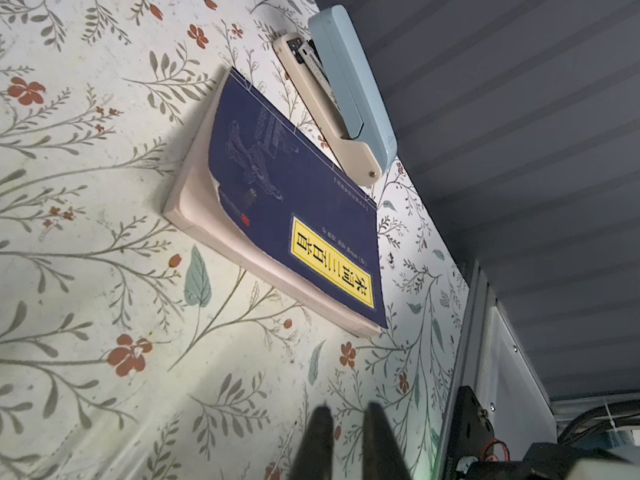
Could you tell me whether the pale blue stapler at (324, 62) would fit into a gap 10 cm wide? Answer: yep
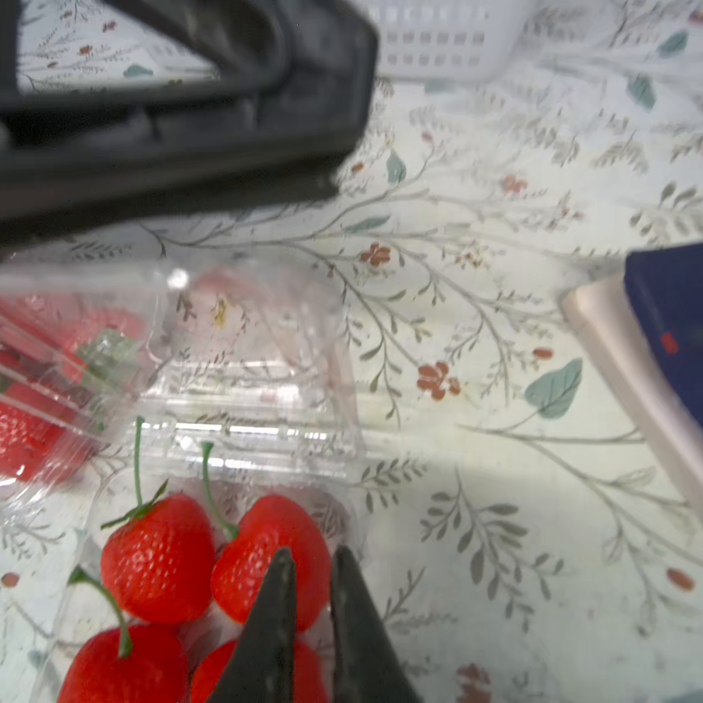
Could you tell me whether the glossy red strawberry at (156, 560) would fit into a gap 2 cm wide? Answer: nope
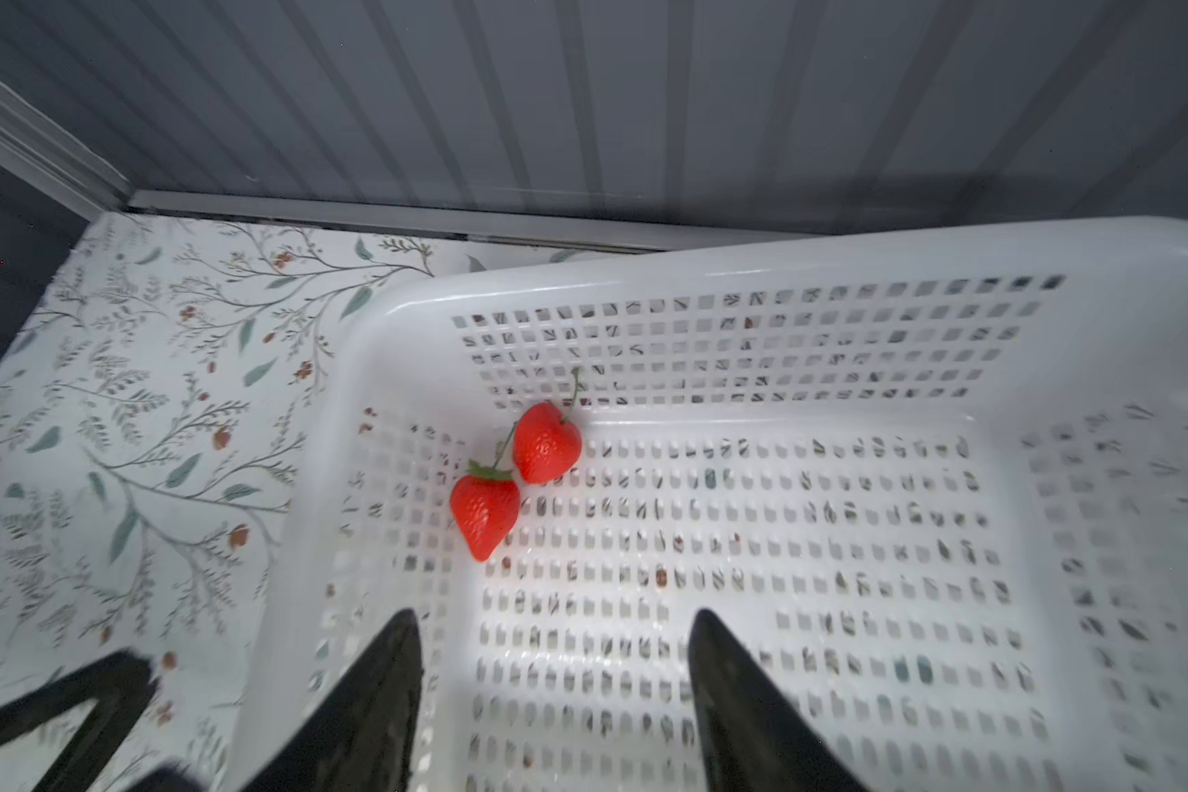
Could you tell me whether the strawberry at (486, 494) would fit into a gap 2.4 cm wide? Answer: nope
